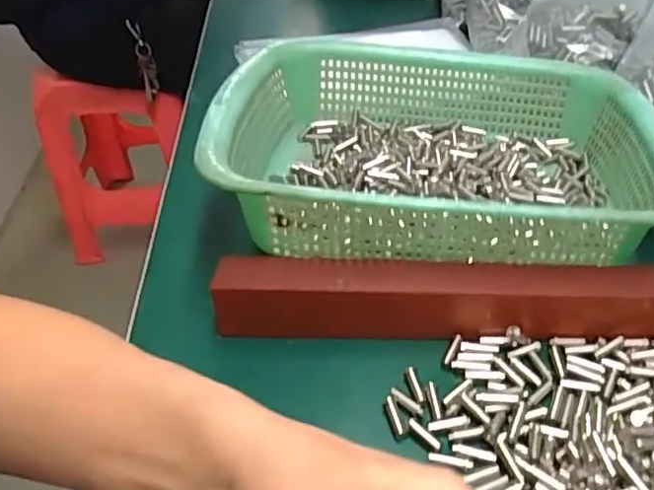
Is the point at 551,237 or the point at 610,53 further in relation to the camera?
the point at 610,53

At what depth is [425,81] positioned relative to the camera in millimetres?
476

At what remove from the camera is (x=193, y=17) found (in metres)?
1.26

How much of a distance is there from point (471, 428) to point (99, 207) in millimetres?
1371

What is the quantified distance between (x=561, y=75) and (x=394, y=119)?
0.477ft

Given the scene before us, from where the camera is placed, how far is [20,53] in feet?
4.18

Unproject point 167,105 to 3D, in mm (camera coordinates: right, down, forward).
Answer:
(-332, -304, 1326)

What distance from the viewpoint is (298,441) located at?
0.680 ft

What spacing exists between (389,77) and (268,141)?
11.4cm

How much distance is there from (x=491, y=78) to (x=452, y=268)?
0.22 metres

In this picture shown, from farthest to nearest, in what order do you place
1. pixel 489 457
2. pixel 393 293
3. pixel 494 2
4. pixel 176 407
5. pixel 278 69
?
1. pixel 494 2
2. pixel 278 69
3. pixel 393 293
4. pixel 489 457
5. pixel 176 407

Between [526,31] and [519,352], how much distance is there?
33.1 centimetres

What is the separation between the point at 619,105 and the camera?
408 millimetres

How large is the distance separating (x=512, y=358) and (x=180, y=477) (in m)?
0.18

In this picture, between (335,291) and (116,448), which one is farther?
(335,291)

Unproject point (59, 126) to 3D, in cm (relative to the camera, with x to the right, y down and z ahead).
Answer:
(-57.4, -26.6, 140.8)

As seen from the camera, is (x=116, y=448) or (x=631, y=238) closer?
(x=116, y=448)

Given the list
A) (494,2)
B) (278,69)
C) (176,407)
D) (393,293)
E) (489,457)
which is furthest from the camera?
(494,2)

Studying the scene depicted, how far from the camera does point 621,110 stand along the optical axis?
406mm

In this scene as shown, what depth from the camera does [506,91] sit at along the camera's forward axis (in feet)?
1.53

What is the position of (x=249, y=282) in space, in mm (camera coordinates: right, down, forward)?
(-39, 19, 324)

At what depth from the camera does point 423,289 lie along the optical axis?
0.31 meters

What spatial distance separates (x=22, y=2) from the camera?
1.20m
